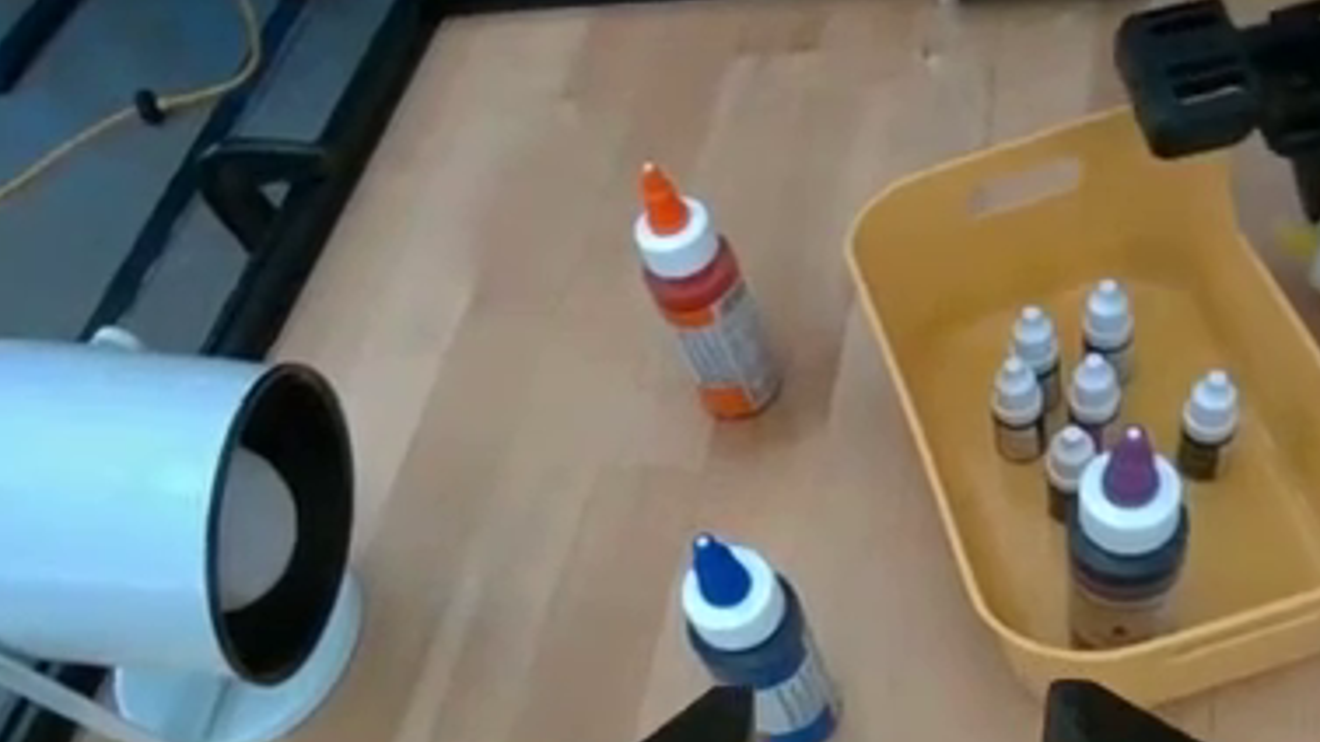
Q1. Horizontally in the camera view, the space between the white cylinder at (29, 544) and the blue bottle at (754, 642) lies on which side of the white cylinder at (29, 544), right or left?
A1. right

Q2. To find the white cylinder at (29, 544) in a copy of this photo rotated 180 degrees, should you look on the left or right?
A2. right

